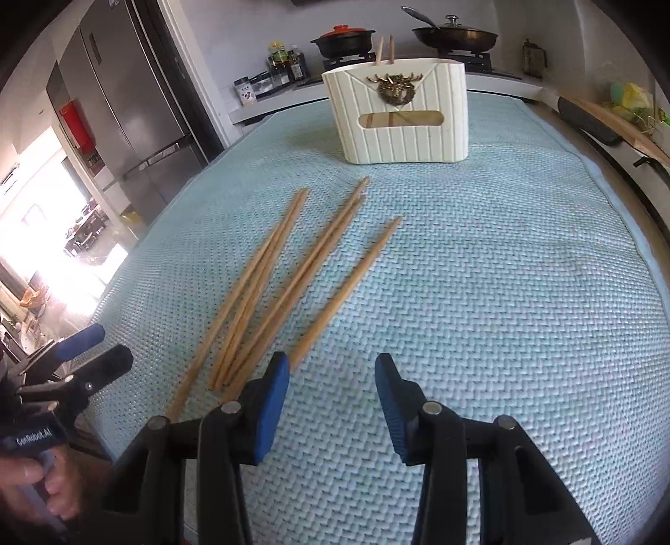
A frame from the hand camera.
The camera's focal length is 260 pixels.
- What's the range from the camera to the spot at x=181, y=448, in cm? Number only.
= 6.2
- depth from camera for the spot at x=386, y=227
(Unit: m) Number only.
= 0.217
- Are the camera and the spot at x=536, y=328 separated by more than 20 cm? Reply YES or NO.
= NO
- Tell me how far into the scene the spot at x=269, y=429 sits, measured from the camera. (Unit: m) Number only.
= 0.080
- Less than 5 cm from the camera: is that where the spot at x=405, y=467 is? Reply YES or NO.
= NO
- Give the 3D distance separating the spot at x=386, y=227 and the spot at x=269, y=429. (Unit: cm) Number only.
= 18.6
